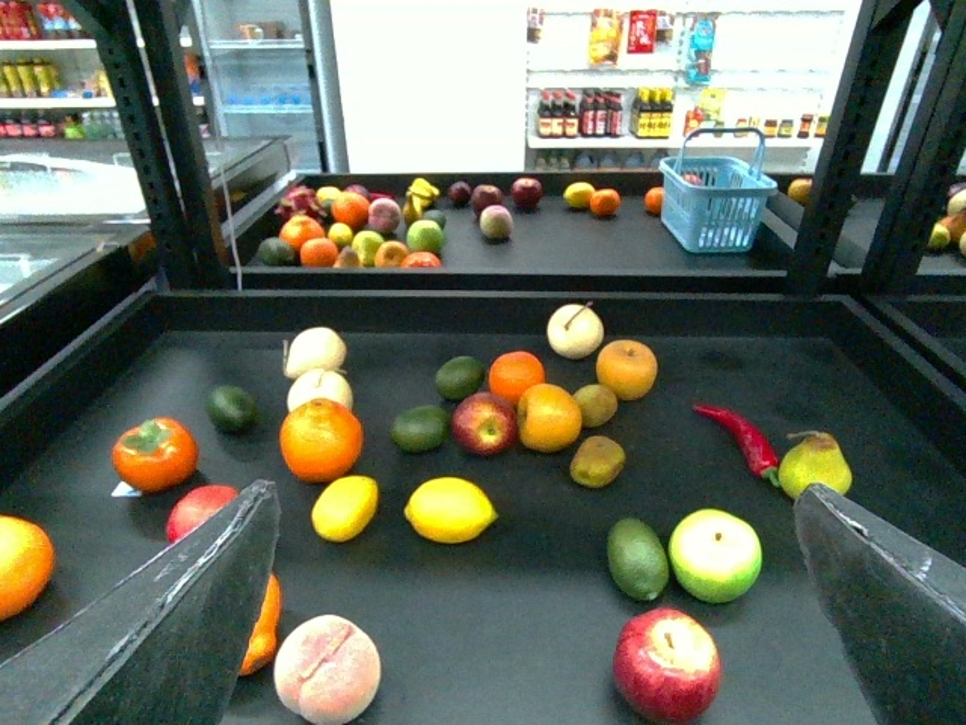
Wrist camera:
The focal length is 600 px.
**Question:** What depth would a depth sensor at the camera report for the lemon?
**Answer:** 62.5 centimeters

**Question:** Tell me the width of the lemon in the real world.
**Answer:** 7.9 centimeters

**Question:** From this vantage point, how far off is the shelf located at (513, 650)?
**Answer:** 53.5 centimeters

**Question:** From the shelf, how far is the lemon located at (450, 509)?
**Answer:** 15.1 centimeters

